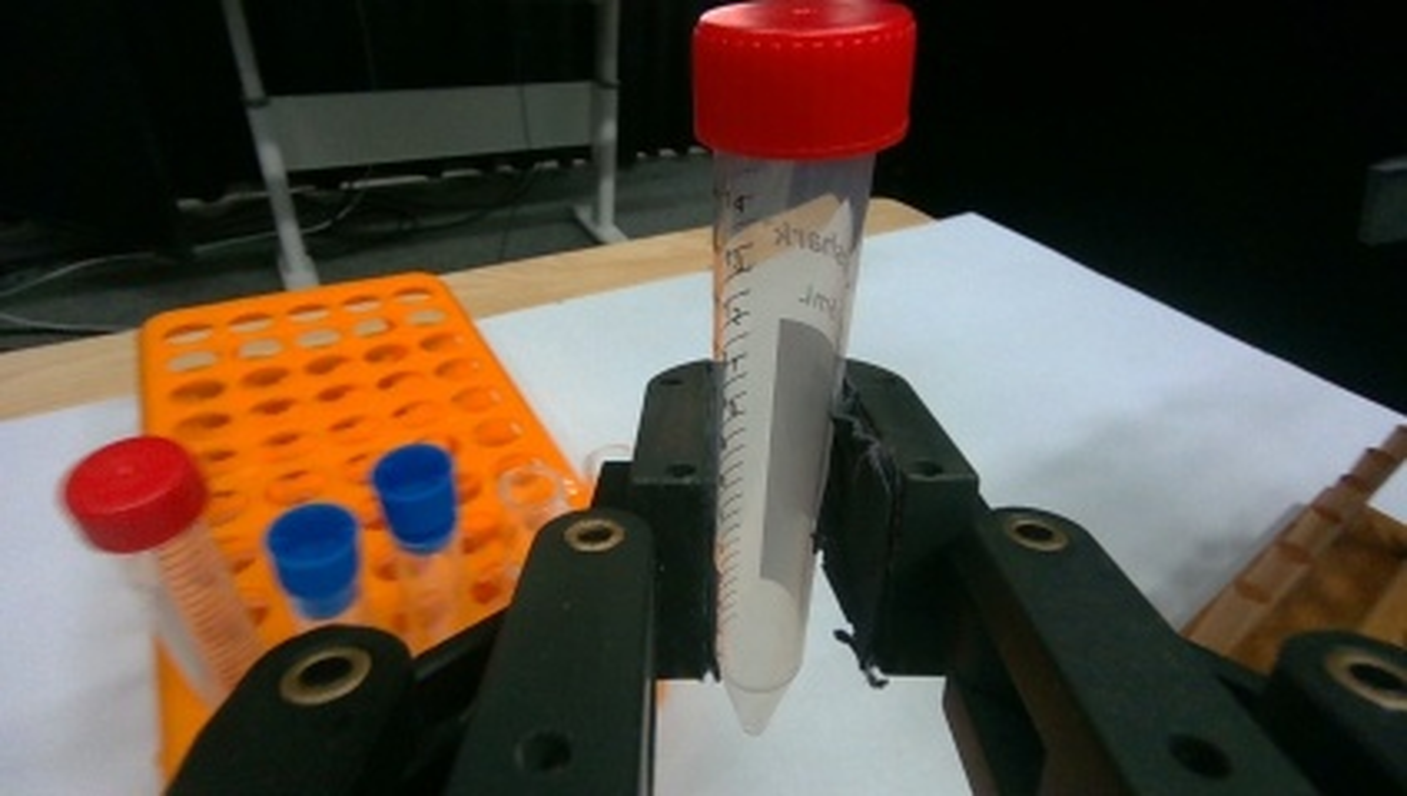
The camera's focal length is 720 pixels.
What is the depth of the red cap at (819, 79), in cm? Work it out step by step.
Physical span ≈ 1.9 cm
Endpoints: (695, 79), (910, 79)
Span in pixels = 910 - 695 = 215 px
Depth = focal length · physical span / span in pixels = 720 · 1.9 / 215 = 6.4 cm
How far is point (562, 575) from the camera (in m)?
0.065
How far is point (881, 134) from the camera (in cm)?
6.2
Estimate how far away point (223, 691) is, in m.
0.165
